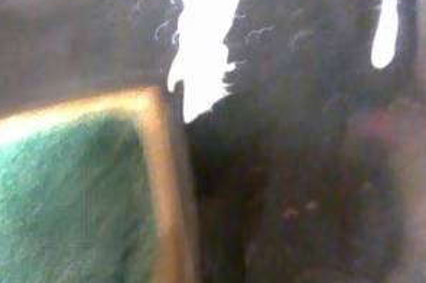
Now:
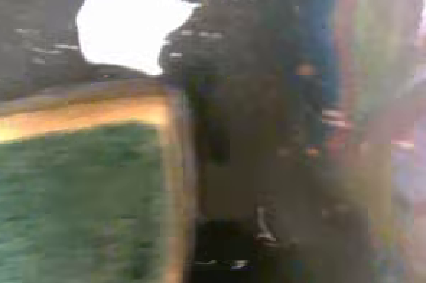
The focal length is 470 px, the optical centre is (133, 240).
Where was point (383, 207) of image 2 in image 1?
out of view
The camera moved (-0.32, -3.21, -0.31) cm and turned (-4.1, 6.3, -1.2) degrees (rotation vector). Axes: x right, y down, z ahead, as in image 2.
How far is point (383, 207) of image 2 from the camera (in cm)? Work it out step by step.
Match in image 1: out of view, so can't triangulate
Depth by eye ~ 9.2 cm
